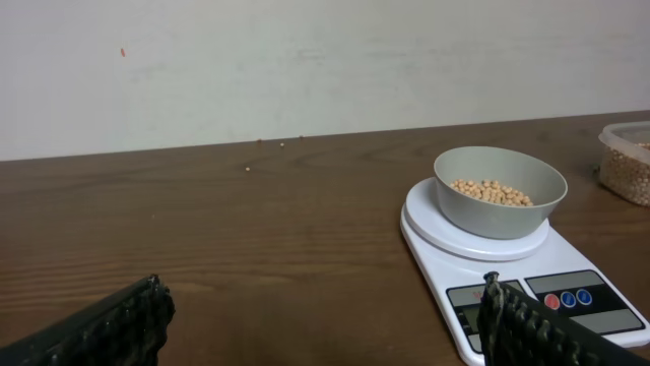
> Right or left: which way to slide the gripper toward the white kitchen scale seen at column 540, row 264? Tell me briefly.
Should be right.
> Camera distance of the white kitchen scale? Answer in a sentence.
It's roughly 299 mm from the lens.
